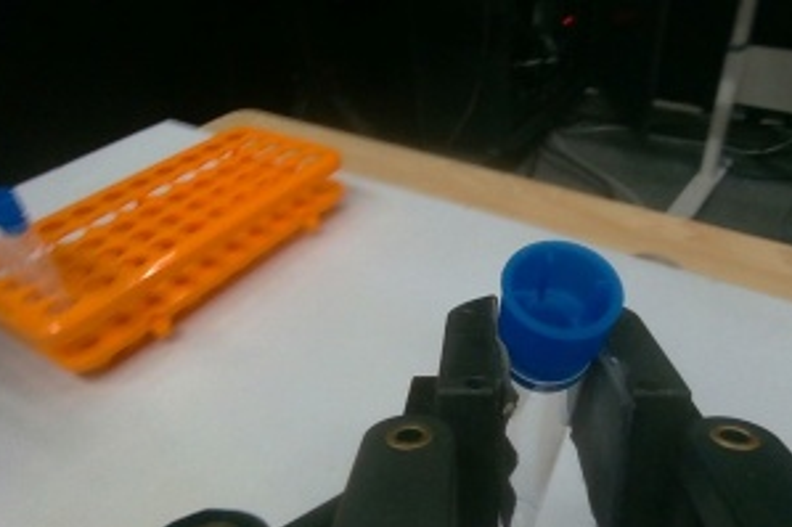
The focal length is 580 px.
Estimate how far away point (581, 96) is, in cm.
212.3
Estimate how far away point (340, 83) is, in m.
1.655
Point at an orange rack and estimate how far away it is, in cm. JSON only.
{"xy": [168, 231], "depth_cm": 37.5}
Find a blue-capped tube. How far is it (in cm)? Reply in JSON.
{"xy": [562, 284], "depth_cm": 8.7}
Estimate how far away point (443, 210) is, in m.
0.469
